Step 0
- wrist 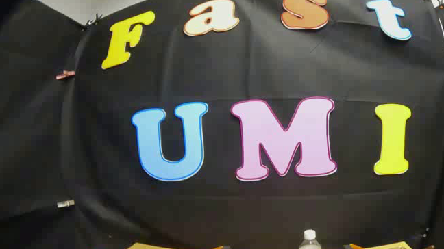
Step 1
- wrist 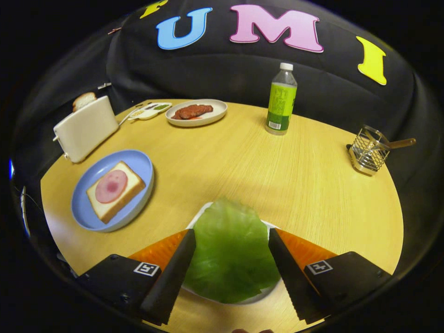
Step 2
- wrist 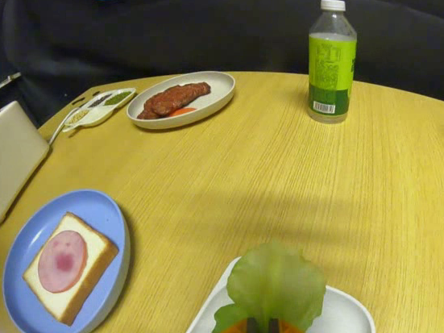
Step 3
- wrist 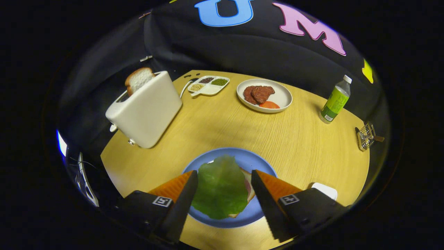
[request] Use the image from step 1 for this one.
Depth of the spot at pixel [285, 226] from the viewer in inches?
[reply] 7.4 in.
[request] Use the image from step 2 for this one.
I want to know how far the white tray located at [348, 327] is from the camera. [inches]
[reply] 5.8 in.
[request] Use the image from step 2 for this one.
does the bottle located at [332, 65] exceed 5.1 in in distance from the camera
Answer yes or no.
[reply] Yes.
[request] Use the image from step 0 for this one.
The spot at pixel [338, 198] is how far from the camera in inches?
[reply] 26.9 in.
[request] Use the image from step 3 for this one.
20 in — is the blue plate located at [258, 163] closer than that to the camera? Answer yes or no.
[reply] Yes.
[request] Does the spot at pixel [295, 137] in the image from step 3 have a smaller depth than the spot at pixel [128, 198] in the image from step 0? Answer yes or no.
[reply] Yes.
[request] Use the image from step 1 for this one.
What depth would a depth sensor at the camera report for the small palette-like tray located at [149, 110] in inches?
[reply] 20.8 in.
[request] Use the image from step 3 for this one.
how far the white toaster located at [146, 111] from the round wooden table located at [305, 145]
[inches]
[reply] 16.8 in.
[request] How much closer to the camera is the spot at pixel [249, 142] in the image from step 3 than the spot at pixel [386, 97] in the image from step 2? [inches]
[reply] 5.9 in.
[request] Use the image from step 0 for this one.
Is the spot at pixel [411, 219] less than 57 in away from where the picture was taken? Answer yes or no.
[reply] Yes.
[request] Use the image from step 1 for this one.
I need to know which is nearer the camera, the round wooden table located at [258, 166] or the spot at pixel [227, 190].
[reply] The spot at pixel [227, 190].
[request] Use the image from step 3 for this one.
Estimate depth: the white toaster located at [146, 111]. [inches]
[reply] 8.9 in.
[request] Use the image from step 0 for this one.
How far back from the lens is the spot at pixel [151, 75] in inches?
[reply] 36.3 in.
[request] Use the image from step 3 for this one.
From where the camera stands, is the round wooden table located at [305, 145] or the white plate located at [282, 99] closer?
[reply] The round wooden table.
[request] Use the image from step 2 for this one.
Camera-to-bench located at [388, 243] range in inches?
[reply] 8.1 in.
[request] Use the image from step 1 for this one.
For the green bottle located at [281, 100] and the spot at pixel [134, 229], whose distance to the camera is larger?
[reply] The green bottle located at [281, 100].
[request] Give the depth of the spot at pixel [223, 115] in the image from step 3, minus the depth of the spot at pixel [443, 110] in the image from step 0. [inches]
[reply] -10.2 in.
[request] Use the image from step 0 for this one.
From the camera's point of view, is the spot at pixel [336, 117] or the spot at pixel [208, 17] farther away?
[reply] The spot at pixel [208, 17].
